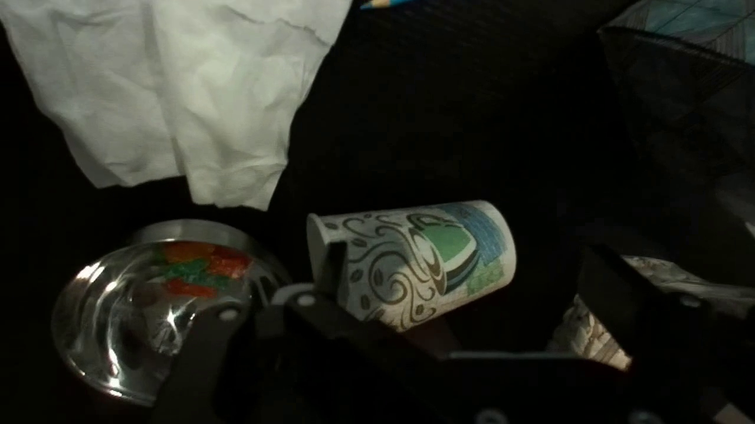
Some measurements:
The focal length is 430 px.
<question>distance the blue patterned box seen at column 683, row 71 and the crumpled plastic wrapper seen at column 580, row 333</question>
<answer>0.239 metres</answer>
